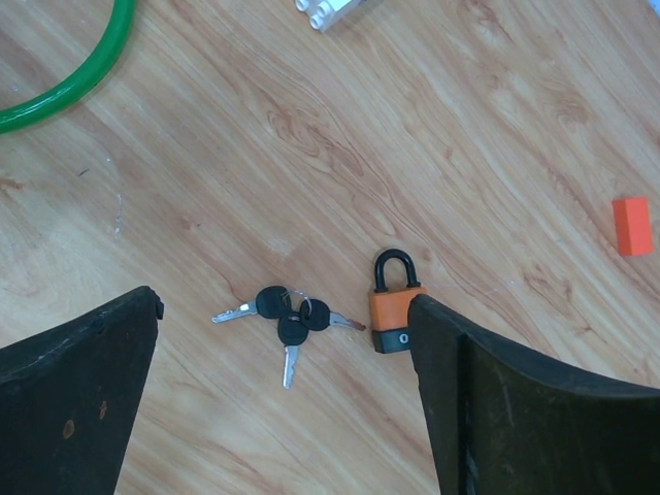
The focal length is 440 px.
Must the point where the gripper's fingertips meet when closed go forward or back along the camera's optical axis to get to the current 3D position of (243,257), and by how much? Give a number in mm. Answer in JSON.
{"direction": "forward", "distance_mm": 156}

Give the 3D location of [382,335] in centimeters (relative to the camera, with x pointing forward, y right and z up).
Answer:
(31.6, 3.6, -6.2)

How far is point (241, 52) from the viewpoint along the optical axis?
0.307m

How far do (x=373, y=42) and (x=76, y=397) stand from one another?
1.070ft

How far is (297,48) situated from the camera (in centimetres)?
32.1

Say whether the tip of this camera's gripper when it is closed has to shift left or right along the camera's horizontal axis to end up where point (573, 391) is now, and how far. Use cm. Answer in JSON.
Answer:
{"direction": "right", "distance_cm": 4.9}

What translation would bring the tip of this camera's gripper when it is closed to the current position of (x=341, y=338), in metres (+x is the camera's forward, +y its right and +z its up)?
(0.179, 0.025, -0.050)

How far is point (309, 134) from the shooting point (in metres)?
0.323

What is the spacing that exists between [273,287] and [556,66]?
0.314 meters

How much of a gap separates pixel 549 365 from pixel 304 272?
0.795 feet

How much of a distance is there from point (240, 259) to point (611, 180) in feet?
1.117

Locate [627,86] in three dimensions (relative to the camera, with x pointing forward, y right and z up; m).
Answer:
(0.424, 0.273, 0.149)

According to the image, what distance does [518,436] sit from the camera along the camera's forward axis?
0.074m

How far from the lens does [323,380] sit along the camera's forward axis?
1.056 feet

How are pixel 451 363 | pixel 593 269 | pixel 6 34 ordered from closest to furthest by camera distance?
pixel 451 363 < pixel 6 34 < pixel 593 269

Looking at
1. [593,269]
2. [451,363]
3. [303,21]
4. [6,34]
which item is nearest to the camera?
[451,363]

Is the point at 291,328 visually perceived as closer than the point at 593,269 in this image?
Yes

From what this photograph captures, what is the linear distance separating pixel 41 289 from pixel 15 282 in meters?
0.015

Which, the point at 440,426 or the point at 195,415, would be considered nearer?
the point at 440,426

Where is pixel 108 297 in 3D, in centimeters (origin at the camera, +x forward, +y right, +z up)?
(27.6, -14.3, -3.2)

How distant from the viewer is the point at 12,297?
25.7cm

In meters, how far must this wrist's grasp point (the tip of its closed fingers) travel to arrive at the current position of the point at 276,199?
0.174

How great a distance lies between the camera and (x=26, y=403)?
7.4 centimetres

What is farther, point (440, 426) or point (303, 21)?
point (303, 21)

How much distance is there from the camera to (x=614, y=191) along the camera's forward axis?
41.5 cm

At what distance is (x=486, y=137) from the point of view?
372mm

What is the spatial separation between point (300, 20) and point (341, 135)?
89 mm
